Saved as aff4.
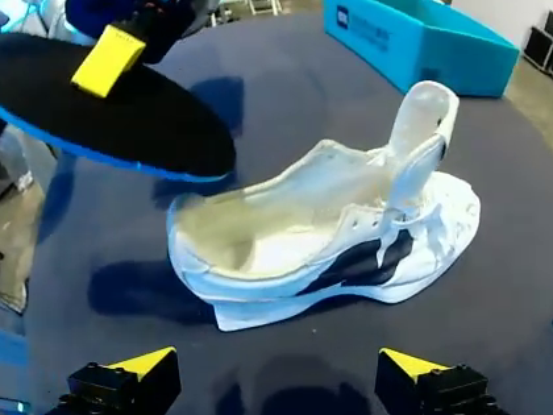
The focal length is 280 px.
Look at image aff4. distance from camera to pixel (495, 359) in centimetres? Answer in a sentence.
Relative to the camera, pixel (495, 359) sits at a depth of 17.9 centimetres.
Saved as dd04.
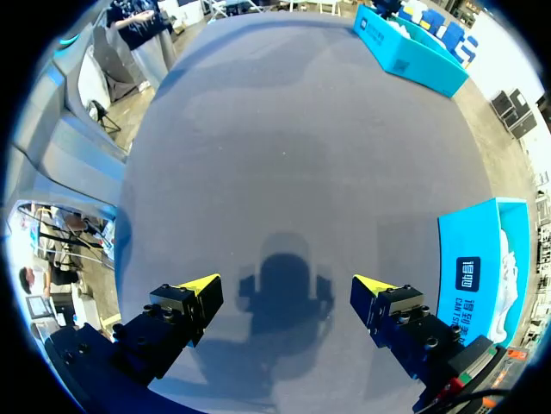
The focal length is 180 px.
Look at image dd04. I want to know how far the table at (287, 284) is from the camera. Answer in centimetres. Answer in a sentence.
Measured from the camera, the table at (287, 284) is 23.7 centimetres away.
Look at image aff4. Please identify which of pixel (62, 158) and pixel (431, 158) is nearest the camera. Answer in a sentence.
Comparing pixel (62, 158) and pixel (431, 158), the smaller distance from the camera belongs to pixel (431, 158).
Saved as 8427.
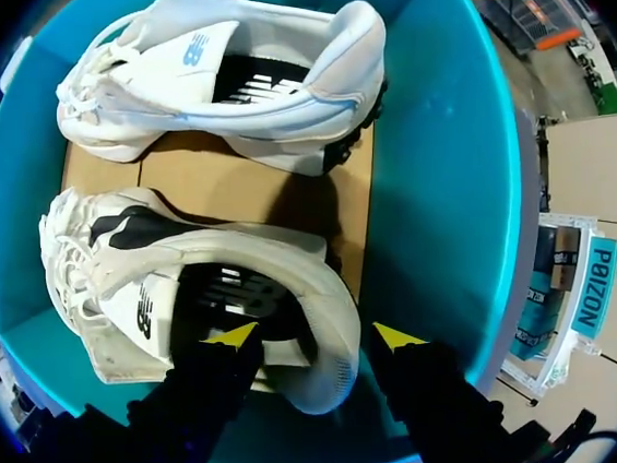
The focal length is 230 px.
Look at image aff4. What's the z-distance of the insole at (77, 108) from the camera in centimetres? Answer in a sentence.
The camera is separated from the insole at (77, 108) by 9.2 centimetres.
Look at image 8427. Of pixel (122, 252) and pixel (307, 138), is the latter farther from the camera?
Yes.
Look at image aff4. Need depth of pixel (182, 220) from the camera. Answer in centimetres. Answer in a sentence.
The camera sees pixel (182, 220) at a depth of 15.2 centimetres.
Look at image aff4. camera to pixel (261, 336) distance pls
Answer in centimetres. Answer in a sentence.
Relative to the camera, pixel (261, 336) sits at a depth of 21.9 centimetres.
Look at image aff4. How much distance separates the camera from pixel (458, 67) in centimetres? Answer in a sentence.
Seen from the camera, pixel (458, 67) lies at a depth of 37.0 centimetres.
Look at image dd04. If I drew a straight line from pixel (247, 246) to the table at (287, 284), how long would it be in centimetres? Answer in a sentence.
The distance separating pixel (247, 246) and the table at (287, 284) is roughly 7.7 centimetres.
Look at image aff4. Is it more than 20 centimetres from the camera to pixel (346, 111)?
Yes.
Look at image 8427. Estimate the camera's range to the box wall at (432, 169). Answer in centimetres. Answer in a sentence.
Along the camera's viewing axis, the box wall at (432, 169) is 10.4 centimetres out.
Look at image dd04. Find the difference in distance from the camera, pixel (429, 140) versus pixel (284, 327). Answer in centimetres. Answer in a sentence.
Taking pixel (284, 327) as the reference, pixel (429, 140) is farther away by 6.5 centimetres.
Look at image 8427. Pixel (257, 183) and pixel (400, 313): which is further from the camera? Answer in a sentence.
Depth comparison of pixel (257, 183) and pixel (400, 313): the farther is pixel (257, 183).
